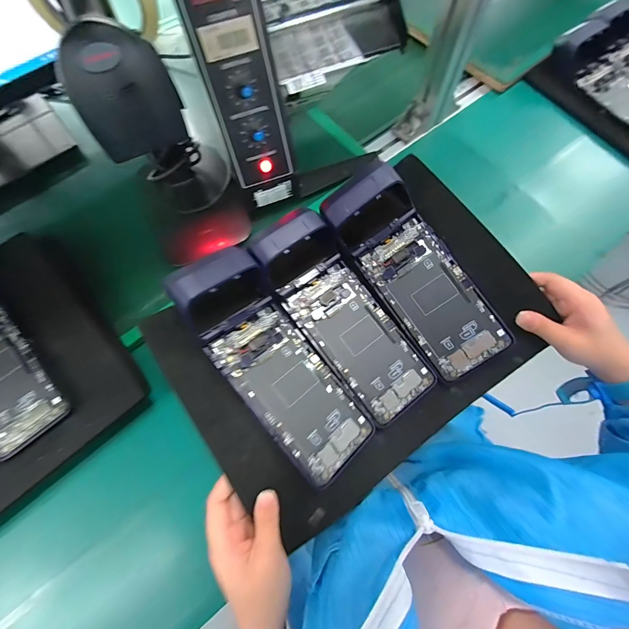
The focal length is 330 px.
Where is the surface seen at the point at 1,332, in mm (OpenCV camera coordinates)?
(-331, 18, 344)

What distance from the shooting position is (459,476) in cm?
27.9

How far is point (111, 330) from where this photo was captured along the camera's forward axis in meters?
0.37

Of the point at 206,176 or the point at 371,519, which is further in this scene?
the point at 206,176

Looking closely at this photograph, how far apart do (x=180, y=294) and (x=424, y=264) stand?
0.770 ft

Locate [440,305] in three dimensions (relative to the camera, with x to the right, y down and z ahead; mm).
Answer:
(126, -9, 326)

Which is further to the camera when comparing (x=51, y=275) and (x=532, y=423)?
(x=532, y=423)

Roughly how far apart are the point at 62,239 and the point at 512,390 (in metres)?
0.77

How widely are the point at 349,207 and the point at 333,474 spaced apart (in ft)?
0.81

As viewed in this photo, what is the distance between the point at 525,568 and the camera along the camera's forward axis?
0.17 m

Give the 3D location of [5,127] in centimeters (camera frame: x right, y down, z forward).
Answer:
(-47.3, -28.6, 49.9)

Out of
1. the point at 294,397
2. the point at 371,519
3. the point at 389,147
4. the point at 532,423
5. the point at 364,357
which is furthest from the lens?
the point at 532,423

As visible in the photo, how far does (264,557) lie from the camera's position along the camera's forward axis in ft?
0.82

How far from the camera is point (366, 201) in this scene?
315mm

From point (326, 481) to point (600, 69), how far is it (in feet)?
2.48

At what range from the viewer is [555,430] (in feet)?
1.94

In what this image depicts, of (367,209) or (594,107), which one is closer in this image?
(367,209)

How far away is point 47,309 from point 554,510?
491mm

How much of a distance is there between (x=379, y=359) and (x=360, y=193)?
0.539 ft

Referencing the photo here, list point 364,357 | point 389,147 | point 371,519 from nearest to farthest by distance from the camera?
1. point 371,519
2. point 364,357
3. point 389,147

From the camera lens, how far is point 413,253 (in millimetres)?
330

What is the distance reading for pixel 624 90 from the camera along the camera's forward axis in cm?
52.1

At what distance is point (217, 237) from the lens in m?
0.41
